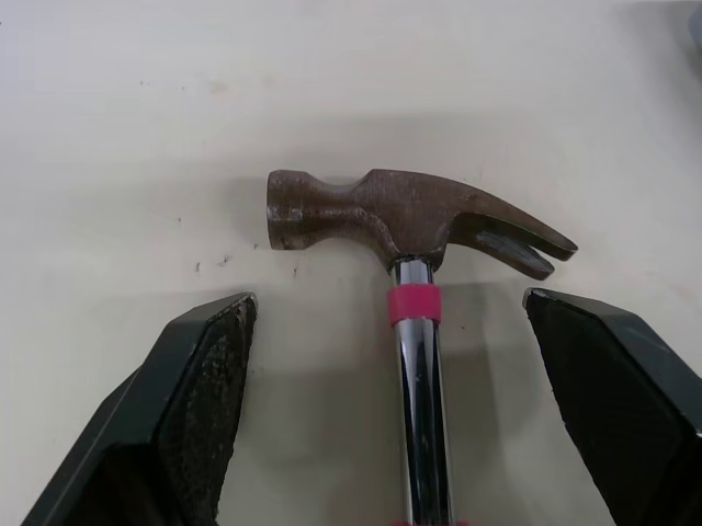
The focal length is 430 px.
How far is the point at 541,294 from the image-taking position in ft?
0.313

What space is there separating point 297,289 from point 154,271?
0.122 ft

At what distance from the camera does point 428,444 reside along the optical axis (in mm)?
81

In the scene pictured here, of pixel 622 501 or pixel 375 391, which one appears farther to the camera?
pixel 375 391

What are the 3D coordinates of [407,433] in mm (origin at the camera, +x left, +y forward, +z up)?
(-10, 82, -32)

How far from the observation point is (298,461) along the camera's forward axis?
3.68 inches

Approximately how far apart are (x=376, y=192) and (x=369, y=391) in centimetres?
4.7

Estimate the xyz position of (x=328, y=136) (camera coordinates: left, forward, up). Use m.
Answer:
(0.007, 0.128, 0.039)

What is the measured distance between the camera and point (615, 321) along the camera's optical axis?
7.3cm

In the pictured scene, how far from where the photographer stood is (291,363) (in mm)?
103

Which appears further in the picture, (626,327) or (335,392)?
(335,392)

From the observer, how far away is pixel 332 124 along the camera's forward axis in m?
0.130

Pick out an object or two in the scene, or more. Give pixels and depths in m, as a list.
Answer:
- hammer (406,214): 0.098 m

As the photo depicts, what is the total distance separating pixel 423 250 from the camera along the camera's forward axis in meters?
0.095

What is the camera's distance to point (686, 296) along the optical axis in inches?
4.47

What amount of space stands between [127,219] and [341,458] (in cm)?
8.3

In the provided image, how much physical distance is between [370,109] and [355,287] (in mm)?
58

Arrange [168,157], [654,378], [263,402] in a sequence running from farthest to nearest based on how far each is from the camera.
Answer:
[168,157], [263,402], [654,378]
